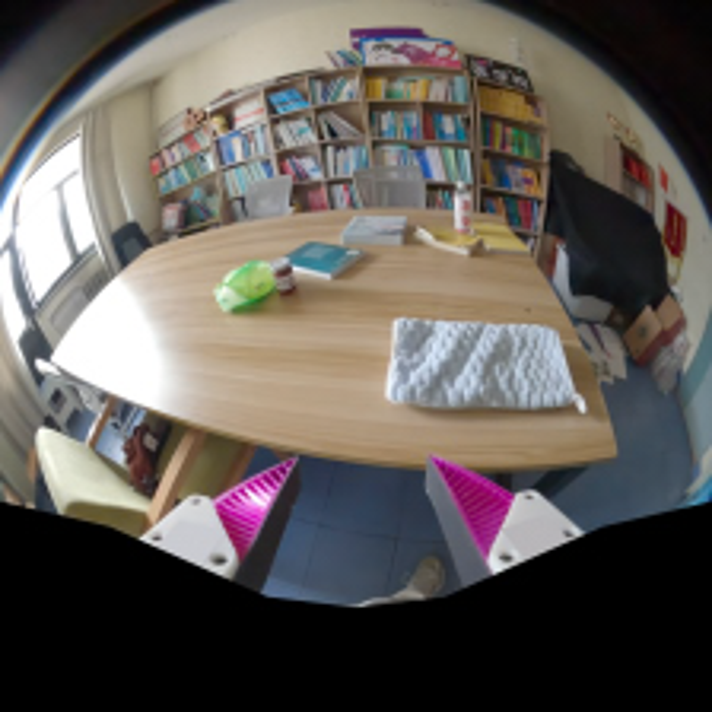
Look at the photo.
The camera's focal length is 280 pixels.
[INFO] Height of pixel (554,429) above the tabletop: 0.0 inches
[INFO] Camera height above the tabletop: 15.1 inches
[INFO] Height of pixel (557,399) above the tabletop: 1.2 inches
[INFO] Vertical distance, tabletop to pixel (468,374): 1.5 inches
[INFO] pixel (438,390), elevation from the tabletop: 1.2 inches
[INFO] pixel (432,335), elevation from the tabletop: 1.6 inches
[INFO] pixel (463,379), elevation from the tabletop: 1.4 inches
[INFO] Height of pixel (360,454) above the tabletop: 0.0 inches
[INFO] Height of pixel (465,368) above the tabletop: 1.4 inches
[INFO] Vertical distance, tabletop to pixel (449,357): 1.7 inches
